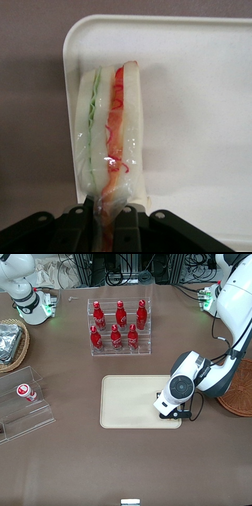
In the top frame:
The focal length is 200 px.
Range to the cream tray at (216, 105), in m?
0.201 m

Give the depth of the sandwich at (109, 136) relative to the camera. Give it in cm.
13.1 cm

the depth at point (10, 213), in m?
0.283 m

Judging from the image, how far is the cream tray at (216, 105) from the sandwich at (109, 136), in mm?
127 mm

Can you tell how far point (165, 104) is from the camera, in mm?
205 mm

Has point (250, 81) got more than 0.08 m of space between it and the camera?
yes

